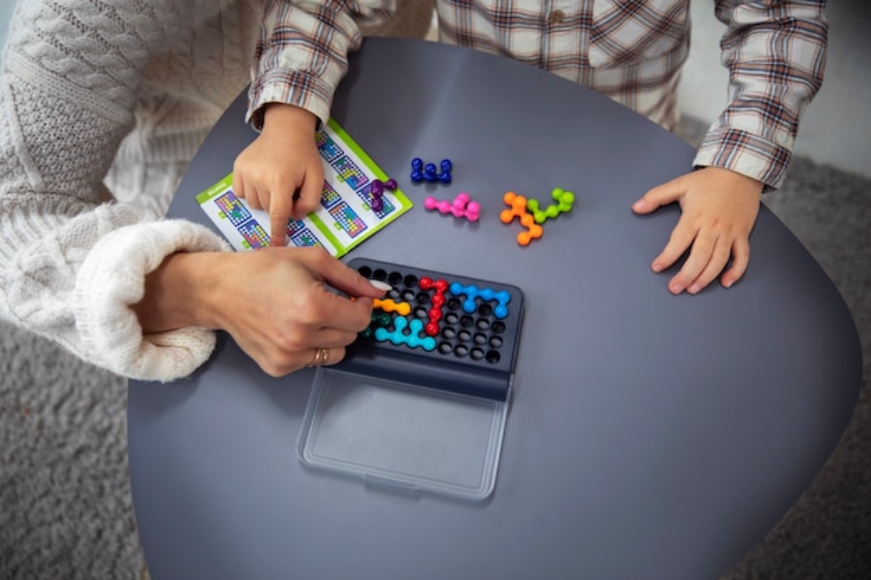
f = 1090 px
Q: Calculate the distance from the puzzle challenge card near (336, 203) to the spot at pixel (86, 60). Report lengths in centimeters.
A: approx. 19.6 centimeters
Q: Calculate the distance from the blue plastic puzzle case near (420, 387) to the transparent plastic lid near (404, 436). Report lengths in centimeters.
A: approx. 3.3 centimeters
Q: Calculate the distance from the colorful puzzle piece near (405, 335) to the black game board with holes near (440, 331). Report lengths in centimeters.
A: approx. 2.2 centimeters
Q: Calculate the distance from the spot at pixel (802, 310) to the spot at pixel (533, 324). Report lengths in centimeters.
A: approx. 17.7 centimeters
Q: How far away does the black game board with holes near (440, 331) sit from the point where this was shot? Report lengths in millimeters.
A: approx. 698 millimeters
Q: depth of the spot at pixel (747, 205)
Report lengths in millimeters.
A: approx. 747 millimeters
